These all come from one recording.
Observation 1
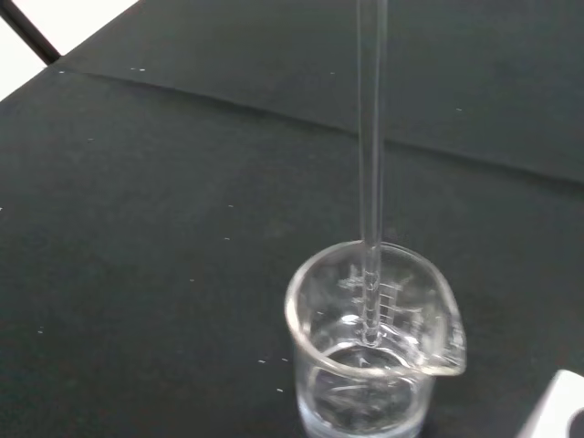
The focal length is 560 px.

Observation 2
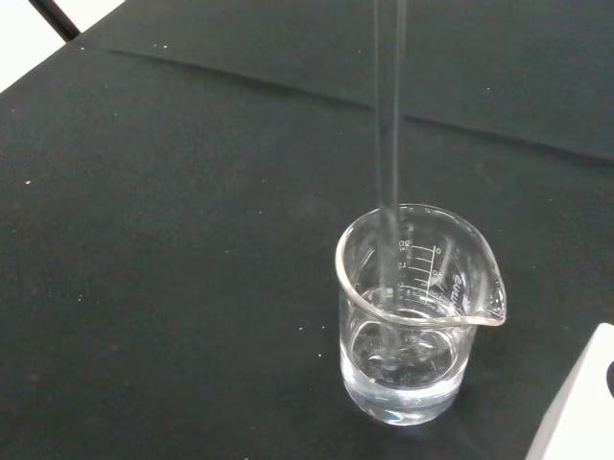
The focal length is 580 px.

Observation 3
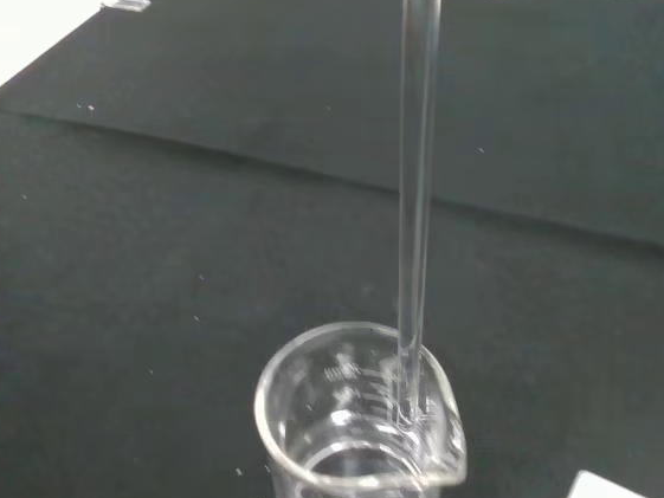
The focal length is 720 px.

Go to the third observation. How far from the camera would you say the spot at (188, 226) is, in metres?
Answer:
roughly 0.457 m
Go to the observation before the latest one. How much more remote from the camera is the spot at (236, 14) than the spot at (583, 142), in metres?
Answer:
roughly 0.148 m
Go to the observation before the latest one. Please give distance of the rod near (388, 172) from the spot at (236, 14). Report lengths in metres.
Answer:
roughly 0.271 m
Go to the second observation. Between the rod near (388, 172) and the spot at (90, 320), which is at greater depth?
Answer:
the rod near (388, 172)
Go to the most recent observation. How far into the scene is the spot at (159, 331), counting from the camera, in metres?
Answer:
roughly 0.397 m
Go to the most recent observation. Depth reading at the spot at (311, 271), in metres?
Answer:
roughly 0.424 m
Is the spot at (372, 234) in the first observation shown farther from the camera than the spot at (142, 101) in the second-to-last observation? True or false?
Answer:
false
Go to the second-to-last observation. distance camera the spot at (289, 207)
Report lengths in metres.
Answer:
roughly 0.408 m
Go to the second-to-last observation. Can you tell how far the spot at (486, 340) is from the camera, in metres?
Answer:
roughly 0.331 m
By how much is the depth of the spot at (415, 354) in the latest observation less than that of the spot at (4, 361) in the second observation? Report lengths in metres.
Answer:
0.068 m
